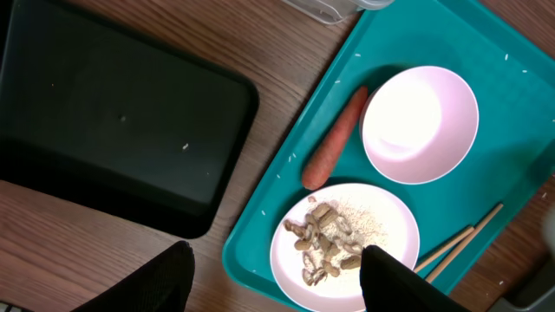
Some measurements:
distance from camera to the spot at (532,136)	34 centimetres
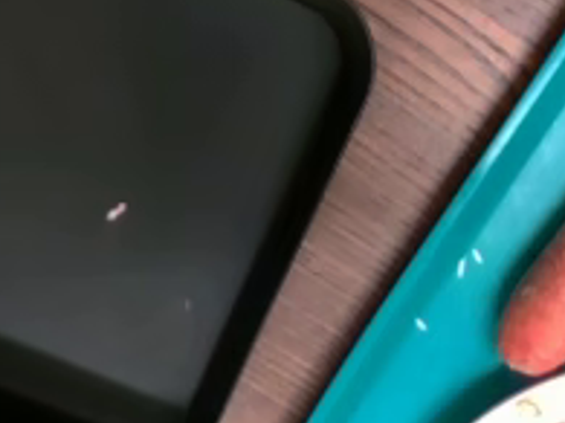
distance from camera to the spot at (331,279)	33 centimetres
